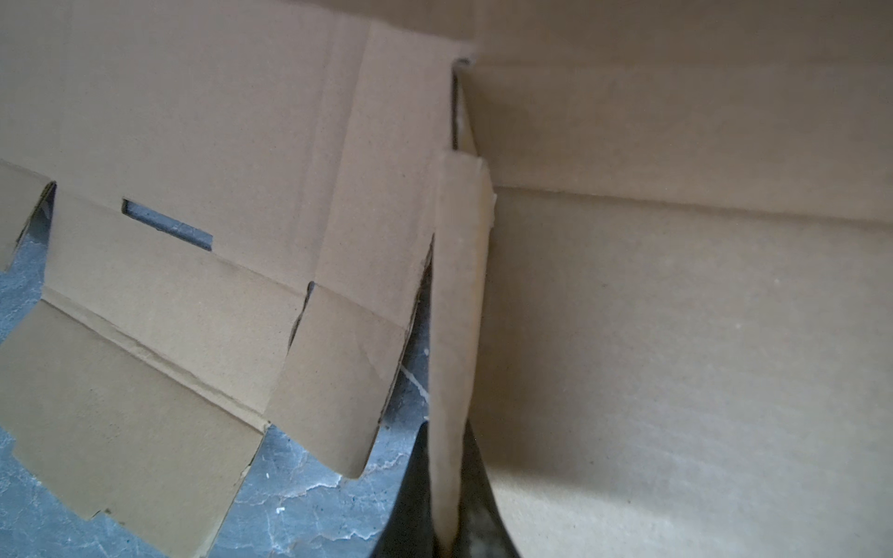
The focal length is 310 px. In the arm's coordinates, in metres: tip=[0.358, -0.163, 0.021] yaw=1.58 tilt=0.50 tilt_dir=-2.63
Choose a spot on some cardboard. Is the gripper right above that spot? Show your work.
Cardboard: pixel (258, 119)
Going straight down, the gripper lands at: (452, 423)
Offset right in the image ≈ -0.072 m
Offset up in the image ≈ 0.102 m
Image right, in the arm's axes = (cos(yaw), sin(yaw)) = (cos(1.58), sin(1.58)) = (-0.009, 1.000)
Image up, in the arm's axes = (-sin(yaw), cos(yaw)) = (-1.000, -0.009)
Move = offset right * image right + offset up * image up = -0.072 * (-0.009, 1.000) + 0.102 * (-1.000, -0.009) = (-0.101, -0.073) m
New position = tip + move = (0.358, -0.163) + (-0.101, -0.073) = (0.257, -0.236) m
Distance to move = sqrt((-0.101)^2 + (-0.073)^2) = 0.125 m
Lined up (within 0.02 m)? 0.125 >= 0.02, so no
